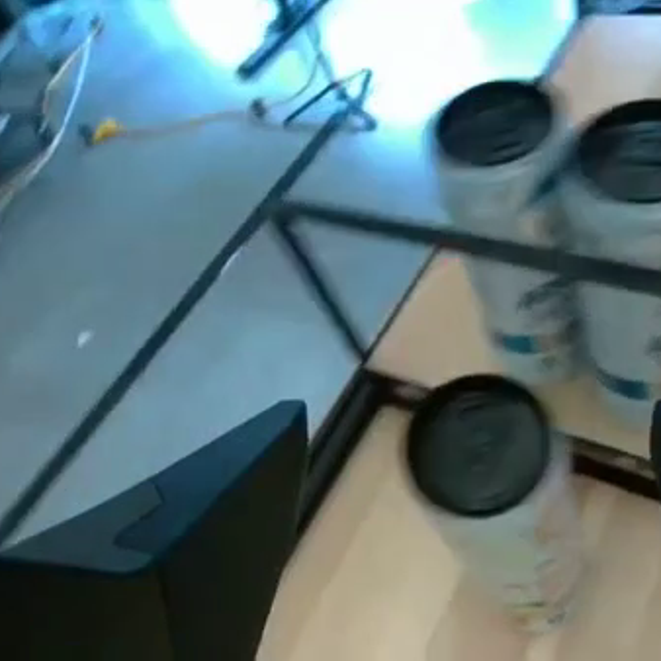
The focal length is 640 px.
<question>If the picture were mirrored vertically, on which side of the can seen at (484, 448) would the canned beverage seen at (640, 184) show up, right or left?</question>
<answer>Right</answer>
<question>If you scanned the image starting at its right edge, which would you reach last, the canned beverage seen at (640, 184) or the can seen at (484, 448)?</question>
<answer>The can</answer>
